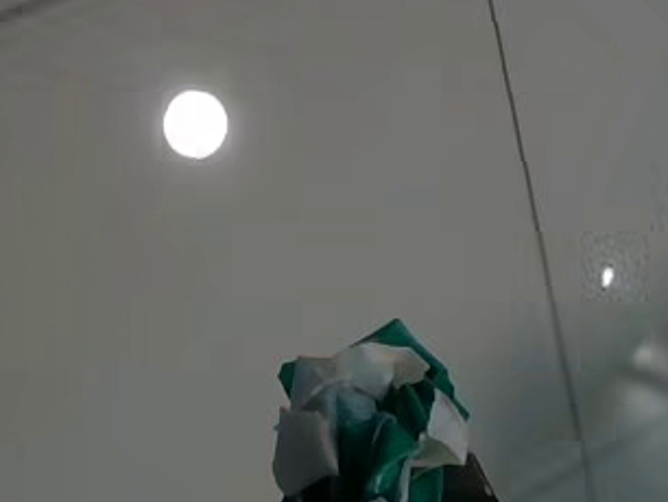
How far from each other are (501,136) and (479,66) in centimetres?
6.4

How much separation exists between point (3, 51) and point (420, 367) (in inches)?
22.79

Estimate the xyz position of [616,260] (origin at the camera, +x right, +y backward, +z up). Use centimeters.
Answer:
(27.4, -87.2, -1.1)

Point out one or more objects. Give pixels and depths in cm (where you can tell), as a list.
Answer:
- crumpled green-and-white wrapper (365, 437): 8.7 cm
- pale floor tiles (40, 315)

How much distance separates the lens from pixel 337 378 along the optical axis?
0.096 metres

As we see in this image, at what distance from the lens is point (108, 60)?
0.634 metres

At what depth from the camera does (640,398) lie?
0.907 metres

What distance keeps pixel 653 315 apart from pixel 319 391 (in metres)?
0.874

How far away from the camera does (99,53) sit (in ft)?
2.070

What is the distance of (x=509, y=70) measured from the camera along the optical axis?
0.793m

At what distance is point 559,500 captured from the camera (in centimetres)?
89.1

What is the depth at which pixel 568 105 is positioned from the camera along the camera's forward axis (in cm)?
82.3

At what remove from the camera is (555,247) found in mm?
840

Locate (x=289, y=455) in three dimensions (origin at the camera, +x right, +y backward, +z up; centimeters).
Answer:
(-0.5, -8.8, -2.1)
